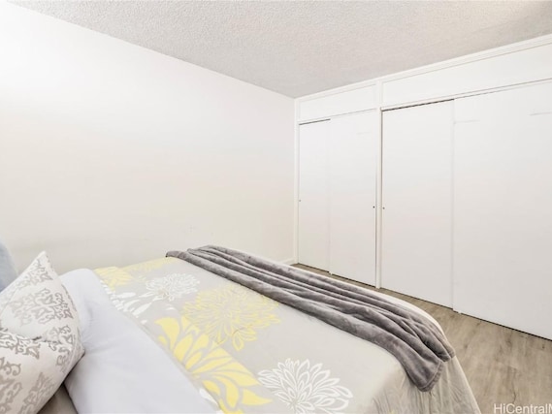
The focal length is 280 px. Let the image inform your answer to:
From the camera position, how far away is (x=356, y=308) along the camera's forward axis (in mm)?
1292

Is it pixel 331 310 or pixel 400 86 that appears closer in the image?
pixel 331 310

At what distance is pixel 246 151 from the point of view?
3.47 metres

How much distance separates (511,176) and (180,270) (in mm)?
2831

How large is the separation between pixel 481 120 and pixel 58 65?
3.59 m

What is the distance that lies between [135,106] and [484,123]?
3.17 metres

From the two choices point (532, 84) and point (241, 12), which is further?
point (532, 84)

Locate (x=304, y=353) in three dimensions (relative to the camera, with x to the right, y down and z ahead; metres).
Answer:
(0.10, 0.54, 1.05)

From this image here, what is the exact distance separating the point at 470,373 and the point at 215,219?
2.53 m

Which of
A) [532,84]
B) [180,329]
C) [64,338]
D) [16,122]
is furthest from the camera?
[532,84]

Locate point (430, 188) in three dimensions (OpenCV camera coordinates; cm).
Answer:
(158, -19, 298)

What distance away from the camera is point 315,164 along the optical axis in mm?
3914

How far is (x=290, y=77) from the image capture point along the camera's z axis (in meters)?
3.21

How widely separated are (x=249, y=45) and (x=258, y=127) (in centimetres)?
120

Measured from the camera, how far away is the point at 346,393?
872 mm

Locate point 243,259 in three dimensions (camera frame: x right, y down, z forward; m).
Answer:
(-0.24, 0.38, 2.04)

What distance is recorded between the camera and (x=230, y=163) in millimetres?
3298

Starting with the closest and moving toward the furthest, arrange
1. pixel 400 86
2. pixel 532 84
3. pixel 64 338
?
pixel 64 338
pixel 532 84
pixel 400 86

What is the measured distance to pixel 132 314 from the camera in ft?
3.98

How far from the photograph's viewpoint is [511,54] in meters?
2.50

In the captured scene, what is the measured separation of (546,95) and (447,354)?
241 centimetres

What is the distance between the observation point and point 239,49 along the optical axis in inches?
101
